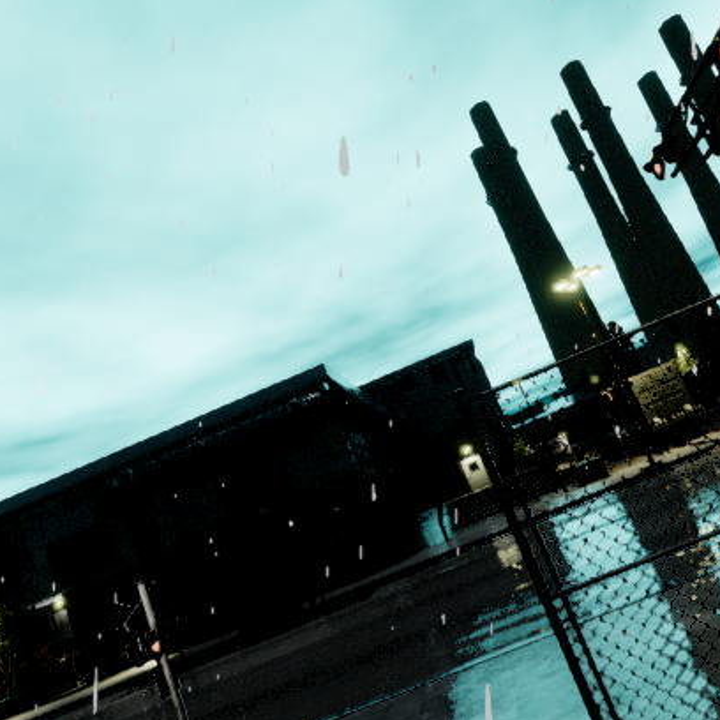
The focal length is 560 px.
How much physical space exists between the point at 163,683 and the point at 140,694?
51.1 ft

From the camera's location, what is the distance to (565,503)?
2204 cm

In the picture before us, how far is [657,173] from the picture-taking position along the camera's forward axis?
14.7 metres

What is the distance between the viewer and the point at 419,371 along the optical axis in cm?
5984

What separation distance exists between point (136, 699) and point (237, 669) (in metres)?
5.25

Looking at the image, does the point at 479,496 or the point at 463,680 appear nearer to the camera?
the point at 463,680

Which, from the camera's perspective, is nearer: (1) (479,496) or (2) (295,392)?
(2) (295,392)

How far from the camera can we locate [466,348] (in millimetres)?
58280

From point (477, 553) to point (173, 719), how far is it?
11.4 m

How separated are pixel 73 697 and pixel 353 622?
18.1 metres

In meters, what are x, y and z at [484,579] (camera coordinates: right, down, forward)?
(3.51, 6.12, 14.89)

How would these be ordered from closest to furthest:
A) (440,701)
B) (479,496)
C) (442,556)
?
(440,701) → (442,556) → (479,496)

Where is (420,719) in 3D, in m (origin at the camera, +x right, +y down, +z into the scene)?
(0.76, 4.38, 6.48)

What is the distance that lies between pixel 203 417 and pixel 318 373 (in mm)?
6436

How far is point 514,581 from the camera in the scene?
13091 mm

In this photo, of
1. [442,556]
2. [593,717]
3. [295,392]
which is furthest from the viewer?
[295,392]

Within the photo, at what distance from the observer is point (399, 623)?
13.8m

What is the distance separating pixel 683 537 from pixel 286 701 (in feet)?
28.4

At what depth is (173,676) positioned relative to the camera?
820 cm

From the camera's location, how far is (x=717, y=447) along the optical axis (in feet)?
69.2

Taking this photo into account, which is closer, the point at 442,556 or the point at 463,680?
the point at 463,680

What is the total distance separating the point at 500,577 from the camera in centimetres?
1422

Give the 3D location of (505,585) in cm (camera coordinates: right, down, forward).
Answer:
(362, 554, 1311)
